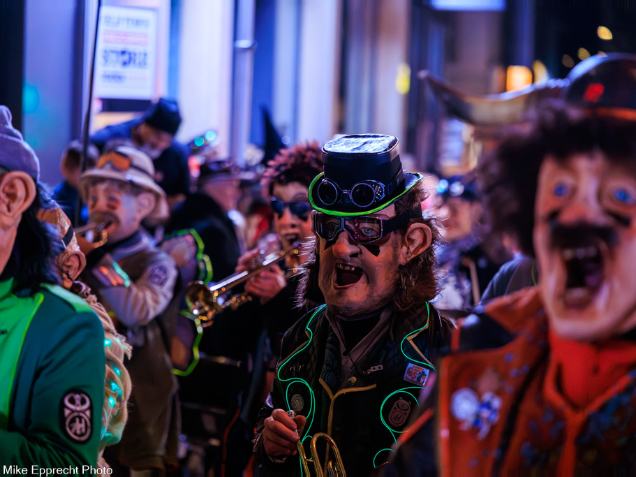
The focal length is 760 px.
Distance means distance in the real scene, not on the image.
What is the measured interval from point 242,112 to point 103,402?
377 inches

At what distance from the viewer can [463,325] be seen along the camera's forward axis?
204 cm

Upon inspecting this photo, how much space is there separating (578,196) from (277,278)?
107 inches

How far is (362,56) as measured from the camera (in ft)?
70.5

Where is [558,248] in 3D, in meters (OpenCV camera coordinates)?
(0.60, 0.02, 1.89)

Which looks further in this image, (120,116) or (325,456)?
(120,116)

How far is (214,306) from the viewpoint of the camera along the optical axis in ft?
16.0

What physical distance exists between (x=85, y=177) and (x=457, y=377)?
373cm

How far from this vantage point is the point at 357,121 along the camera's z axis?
21.3 m

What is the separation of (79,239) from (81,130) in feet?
6.22

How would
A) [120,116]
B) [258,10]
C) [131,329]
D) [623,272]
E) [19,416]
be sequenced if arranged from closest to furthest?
[623,272] → [19,416] → [131,329] → [120,116] → [258,10]

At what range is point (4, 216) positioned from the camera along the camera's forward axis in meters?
2.70

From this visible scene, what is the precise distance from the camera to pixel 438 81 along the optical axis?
13.3 feet

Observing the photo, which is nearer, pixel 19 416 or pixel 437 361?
pixel 437 361

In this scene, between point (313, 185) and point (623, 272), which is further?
point (313, 185)

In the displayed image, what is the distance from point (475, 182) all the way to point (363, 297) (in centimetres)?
75

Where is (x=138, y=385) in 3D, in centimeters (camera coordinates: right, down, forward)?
(-111, 91, 474)

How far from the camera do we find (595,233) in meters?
1.84

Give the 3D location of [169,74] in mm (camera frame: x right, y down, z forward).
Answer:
(-2193, -2419, 11267)

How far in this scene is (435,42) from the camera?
26.7 meters

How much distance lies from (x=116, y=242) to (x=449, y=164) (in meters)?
18.0

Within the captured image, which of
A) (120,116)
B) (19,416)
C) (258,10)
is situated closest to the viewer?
(19,416)

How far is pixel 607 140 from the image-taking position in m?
1.85
